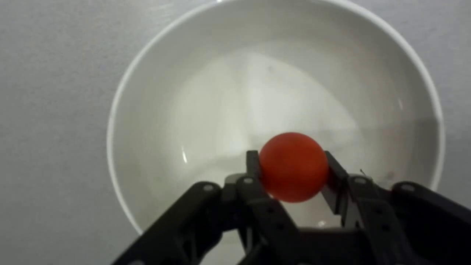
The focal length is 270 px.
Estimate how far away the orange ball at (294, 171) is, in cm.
15.4
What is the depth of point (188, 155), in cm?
20.7
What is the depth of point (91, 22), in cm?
20.7
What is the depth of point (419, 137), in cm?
14.5
